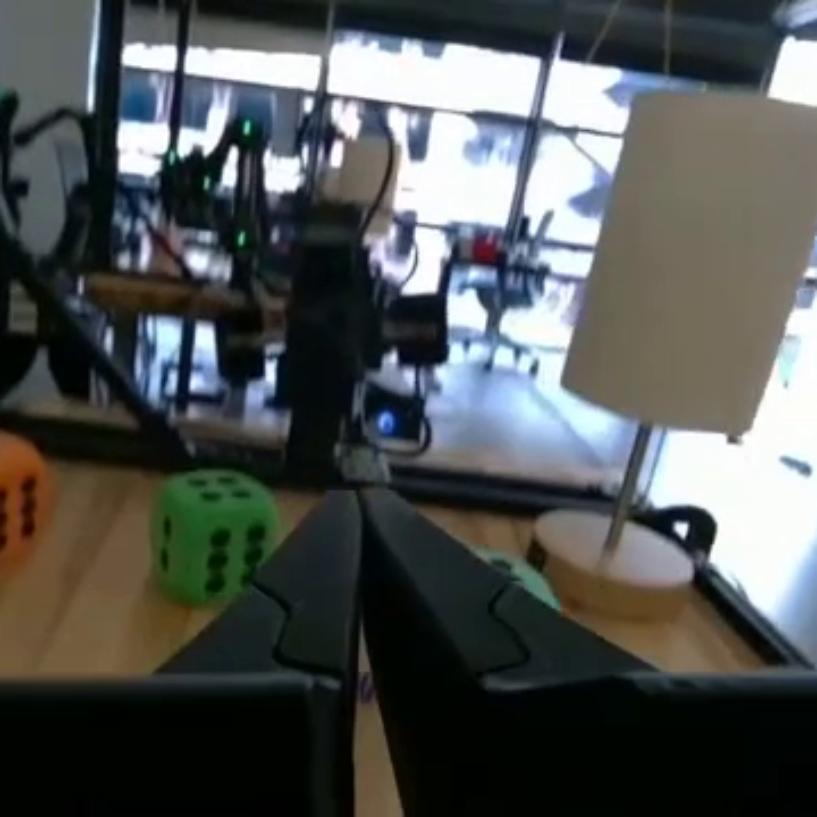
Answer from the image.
(1) What lateral offset separates the bright green die near column 212, row 523 from the gripper's fingertips?
A: right: 7.7 centimeters
B: left: 7.7 centimeters
Solution: B
(2) How far ahead of the fingertips is the bright green die near column 212, row 523, measured along the gripper's pointing direction?
A: 37.2 centimeters
B: 17.6 centimeters
Solution: A
